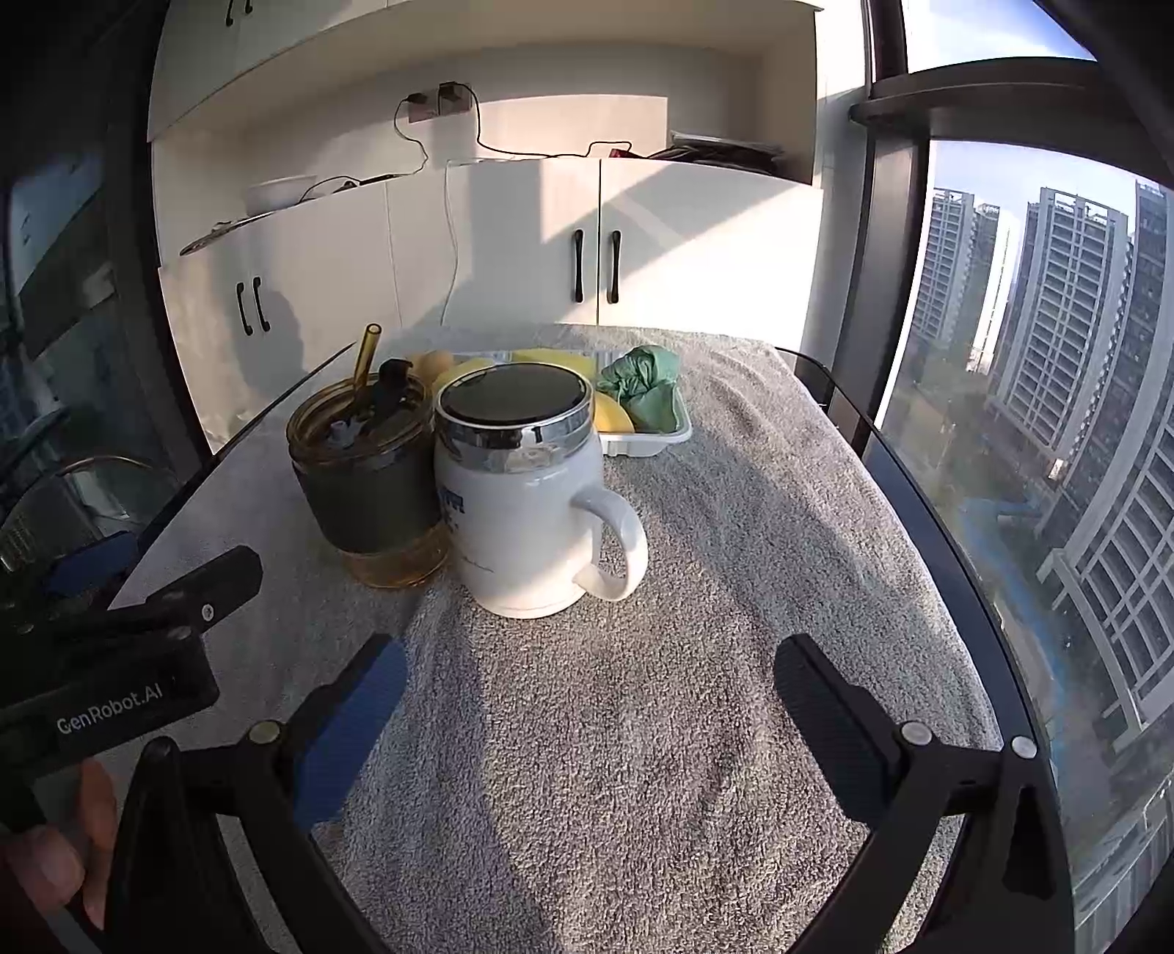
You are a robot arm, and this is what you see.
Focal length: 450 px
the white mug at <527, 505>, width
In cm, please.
7.9 centimeters
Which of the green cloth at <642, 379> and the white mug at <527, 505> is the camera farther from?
the green cloth
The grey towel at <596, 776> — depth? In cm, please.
17.7 centimeters
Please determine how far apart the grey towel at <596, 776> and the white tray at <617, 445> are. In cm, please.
25.0 centimeters
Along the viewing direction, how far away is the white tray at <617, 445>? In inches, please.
14.1 inches
